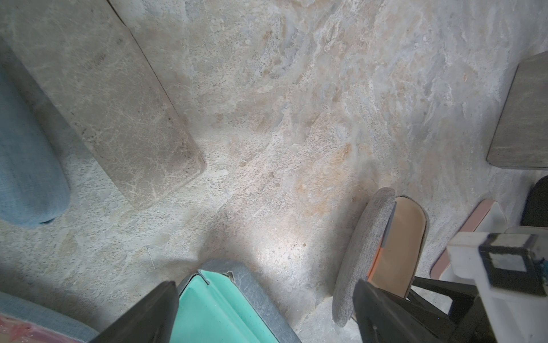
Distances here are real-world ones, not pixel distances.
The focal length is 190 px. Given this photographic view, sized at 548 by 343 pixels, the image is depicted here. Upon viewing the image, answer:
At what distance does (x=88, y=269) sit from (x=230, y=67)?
222 millimetres

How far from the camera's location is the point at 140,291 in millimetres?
191

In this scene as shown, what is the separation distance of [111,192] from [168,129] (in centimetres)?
8.3

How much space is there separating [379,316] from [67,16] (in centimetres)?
23.8

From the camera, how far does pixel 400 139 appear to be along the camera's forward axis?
256mm

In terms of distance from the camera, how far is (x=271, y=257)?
0.743ft

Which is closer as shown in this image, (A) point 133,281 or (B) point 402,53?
(A) point 133,281

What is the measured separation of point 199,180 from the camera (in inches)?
7.63

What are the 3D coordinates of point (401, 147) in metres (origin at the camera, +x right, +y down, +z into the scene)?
(0.181, -0.039, 0.259)

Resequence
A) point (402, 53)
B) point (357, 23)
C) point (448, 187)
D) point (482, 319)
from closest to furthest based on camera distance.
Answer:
point (482, 319) < point (357, 23) < point (402, 53) < point (448, 187)

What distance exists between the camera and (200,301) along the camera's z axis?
20.1cm

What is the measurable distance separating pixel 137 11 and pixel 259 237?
22.9 centimetres

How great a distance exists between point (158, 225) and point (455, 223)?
16.99 inches

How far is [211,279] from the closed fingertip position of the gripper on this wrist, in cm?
12.0

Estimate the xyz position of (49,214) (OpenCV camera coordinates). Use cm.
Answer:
(-15.0, 2.3, 13.1)

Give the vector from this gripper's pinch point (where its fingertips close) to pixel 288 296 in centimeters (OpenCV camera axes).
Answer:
(2.6, 8.7, 14.4)

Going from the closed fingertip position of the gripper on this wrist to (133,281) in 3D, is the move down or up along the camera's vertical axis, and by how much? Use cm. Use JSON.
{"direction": "down", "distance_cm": 4.5}

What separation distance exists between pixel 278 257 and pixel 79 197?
0.665ft

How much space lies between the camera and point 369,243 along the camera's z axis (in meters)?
0.20

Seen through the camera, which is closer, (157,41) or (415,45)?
(157,41)

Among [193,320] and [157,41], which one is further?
[193,320]

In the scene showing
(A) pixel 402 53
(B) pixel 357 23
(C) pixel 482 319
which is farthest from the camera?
(A) pixel 402 53

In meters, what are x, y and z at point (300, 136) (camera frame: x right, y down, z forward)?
(0.038, -0.045, 0.218)

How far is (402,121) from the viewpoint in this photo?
0.25m

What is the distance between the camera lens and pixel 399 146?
0.845 ft

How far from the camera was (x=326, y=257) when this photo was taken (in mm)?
248

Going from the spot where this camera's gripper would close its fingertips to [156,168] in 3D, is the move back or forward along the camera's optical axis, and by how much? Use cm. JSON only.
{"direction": "forward", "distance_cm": 5.8}
